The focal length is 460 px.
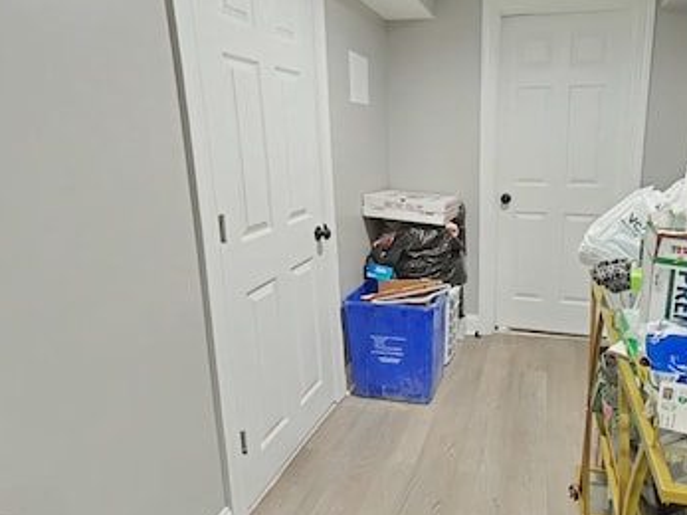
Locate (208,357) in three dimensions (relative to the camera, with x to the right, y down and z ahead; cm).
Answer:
(-40, 32, 170)

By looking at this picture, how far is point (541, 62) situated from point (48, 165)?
8.53 ft

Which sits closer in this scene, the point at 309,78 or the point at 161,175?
the point at 161,175

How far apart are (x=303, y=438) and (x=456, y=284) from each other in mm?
1282

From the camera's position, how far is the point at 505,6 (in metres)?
2.61

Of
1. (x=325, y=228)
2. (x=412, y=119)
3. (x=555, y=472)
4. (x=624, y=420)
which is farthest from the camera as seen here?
(x=412, y=119)

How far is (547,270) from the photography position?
2.96 m

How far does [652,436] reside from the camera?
654mm

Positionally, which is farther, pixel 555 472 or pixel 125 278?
pixel 555 472

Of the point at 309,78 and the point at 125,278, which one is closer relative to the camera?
the point at 125,278

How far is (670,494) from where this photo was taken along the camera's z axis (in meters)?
0.57

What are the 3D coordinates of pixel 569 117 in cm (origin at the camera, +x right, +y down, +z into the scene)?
(146, -90, 265)

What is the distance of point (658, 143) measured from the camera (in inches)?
95.6

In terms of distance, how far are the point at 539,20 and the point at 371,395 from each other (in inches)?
97.5

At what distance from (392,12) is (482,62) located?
2.03 feet

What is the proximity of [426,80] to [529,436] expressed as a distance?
2226 mm

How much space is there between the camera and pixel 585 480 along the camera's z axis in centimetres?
152

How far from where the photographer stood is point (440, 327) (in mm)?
2571

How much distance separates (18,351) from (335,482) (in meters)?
1.32

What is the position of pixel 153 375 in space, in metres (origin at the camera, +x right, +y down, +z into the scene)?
(-0.49, 0.32, 1.49)

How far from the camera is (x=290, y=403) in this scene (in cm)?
220

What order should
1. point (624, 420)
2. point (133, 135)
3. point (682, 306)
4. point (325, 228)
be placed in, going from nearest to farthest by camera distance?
point (682, 306) < point (624, 420) < point (133, 135) < point (325, 228)

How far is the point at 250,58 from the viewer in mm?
1782
